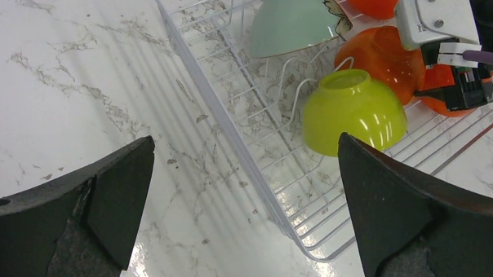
| the pale green bowl at (297,16) left/right of gripper | right |
| the yellow-green bowl at (352,103) forward distance from tips along the approach axis (inches) | 4.5 |
| lateral gap from the gripper to the yellow-green bowl at (352,103) (inches) | 4.0 to the right |
| end effector advance needed to reach the orange bowl at (377,50) (inches) | 8.2 |
| the pale green bowl at (297,16) ahead of fingertips along the tool axis (inches) | 7.5 |
| L/R of the orange bowl at (377,50) w.r.t. gripper | right |
